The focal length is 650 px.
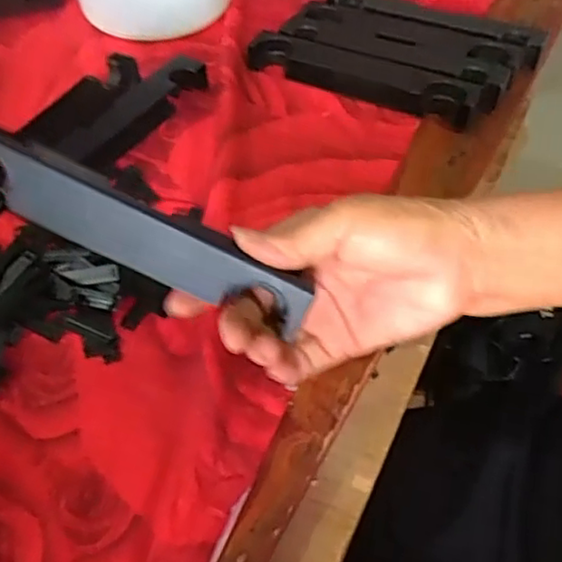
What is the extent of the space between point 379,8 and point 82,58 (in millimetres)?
267

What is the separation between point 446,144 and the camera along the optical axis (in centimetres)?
49.5

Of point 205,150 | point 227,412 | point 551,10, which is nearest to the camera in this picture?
point 227,412

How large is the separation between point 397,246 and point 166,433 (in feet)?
0.525

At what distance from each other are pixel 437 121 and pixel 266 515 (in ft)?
1.082

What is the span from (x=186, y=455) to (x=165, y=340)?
78mm

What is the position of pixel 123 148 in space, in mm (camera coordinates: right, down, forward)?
(-125, -106, 512)

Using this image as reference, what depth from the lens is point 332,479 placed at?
361 mm

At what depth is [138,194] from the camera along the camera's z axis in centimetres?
47.6

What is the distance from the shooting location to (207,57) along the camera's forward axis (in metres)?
0.584

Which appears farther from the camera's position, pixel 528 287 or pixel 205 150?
pixel 205 150

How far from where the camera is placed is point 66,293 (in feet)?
1.347

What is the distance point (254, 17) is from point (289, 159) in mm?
201

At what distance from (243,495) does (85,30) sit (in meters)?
0.460

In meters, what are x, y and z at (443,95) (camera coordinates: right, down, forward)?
(0.127, -0.145, 0.508)

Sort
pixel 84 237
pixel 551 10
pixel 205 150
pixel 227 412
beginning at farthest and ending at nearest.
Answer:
1. pixel 551 10
2. pixel 205 150
3. pixel 227 412
4. pixel 84 237

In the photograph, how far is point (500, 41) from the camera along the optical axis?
538 millimetres

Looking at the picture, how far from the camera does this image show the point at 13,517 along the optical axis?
0.331 m

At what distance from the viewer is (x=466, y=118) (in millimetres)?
515

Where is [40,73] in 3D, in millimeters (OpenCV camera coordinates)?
(-214, -184, 569)

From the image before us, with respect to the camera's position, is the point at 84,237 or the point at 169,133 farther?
the point at 169,133

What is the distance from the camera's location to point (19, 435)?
0.359m

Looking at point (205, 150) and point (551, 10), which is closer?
point (205, 150)
